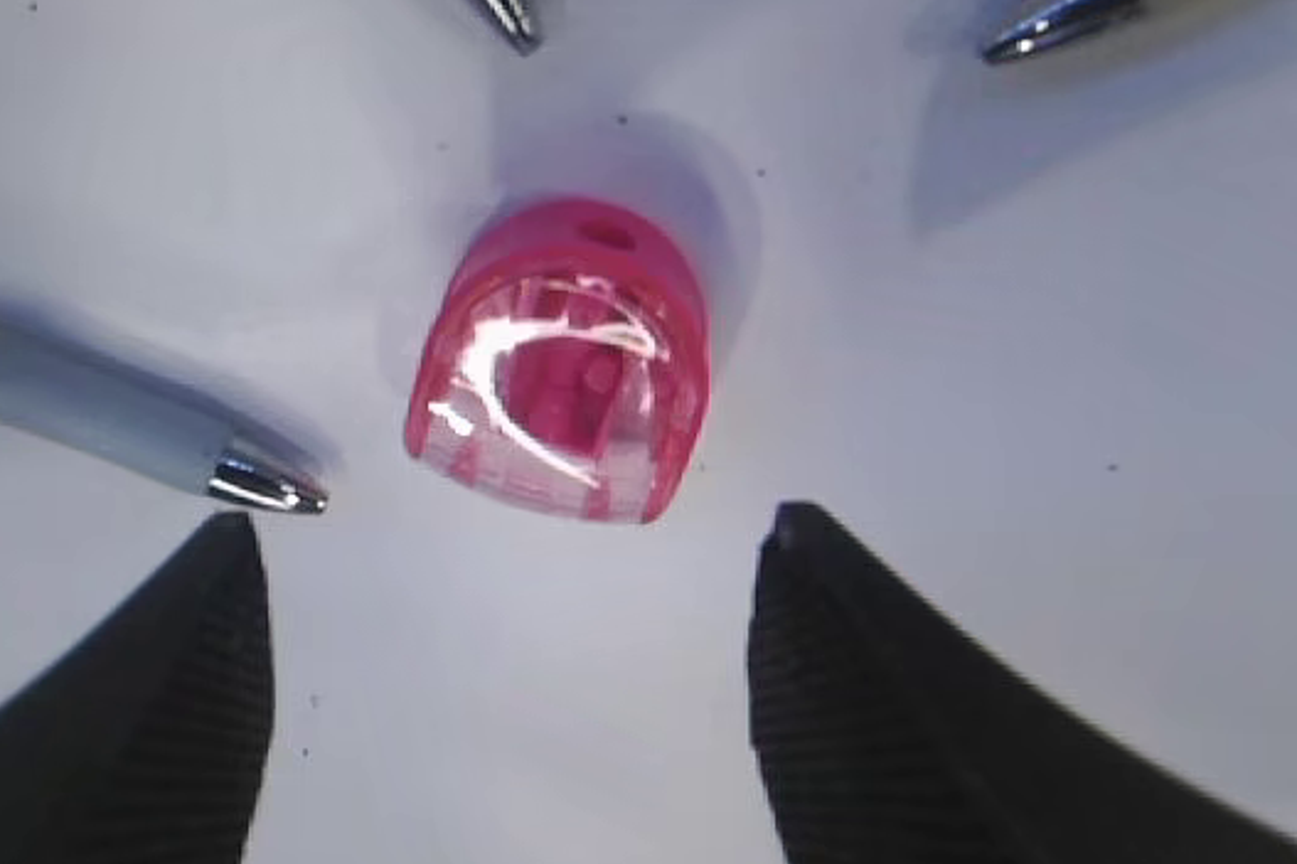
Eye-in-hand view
### Estimate the pink sharpener's real width, not how big it looks in the image. Answer in a sentence.
The physical width of the pink sharpener comes out to 3.5cm.

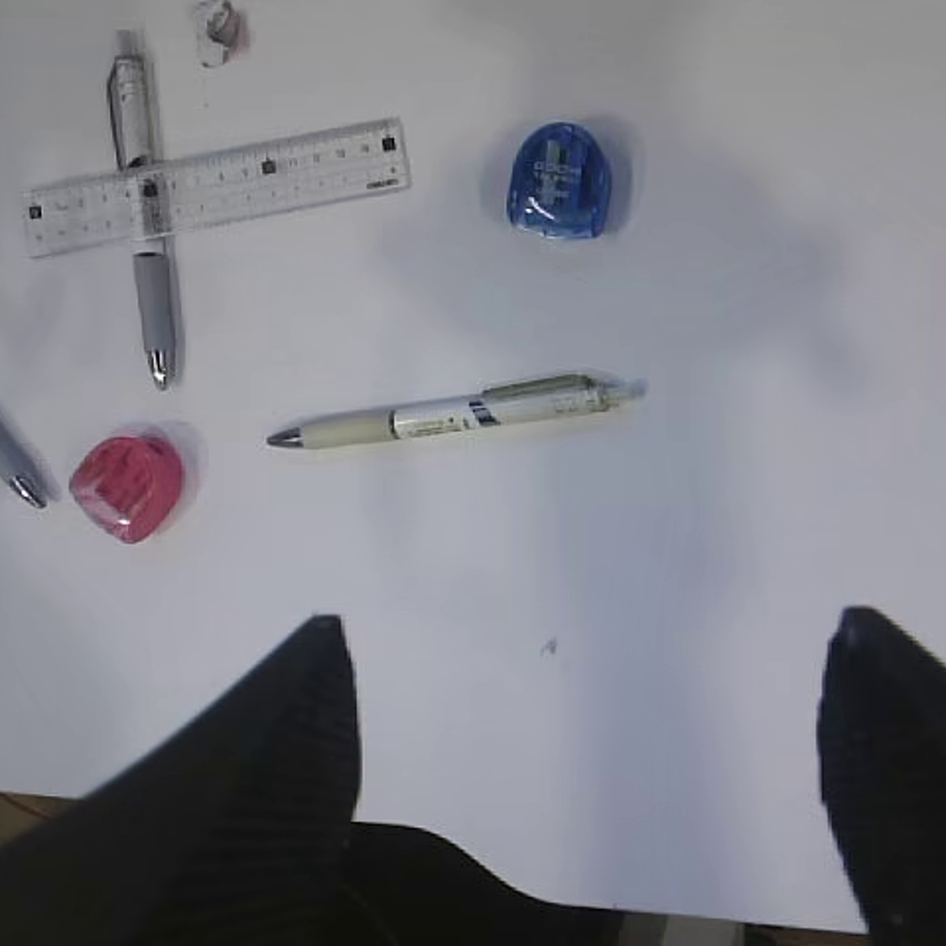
### Estimate the ruler's real width, not how big it looks in the image. Answer in a sentence.
The physical width of the ruler comes out to 2.9cm.

